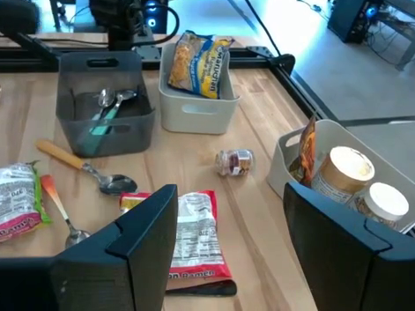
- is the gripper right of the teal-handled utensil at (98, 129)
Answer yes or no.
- Yes.
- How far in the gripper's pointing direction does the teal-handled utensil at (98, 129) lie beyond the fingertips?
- 297 mm.
